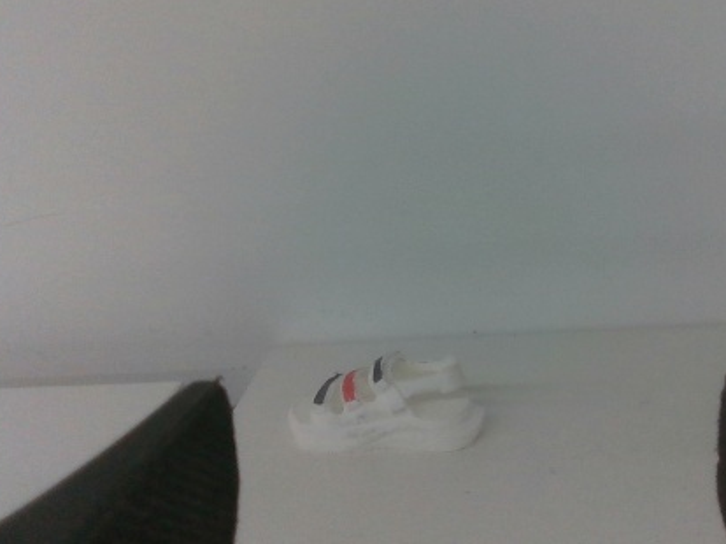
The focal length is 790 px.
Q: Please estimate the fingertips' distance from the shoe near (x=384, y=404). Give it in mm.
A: approx. 393 millimetres
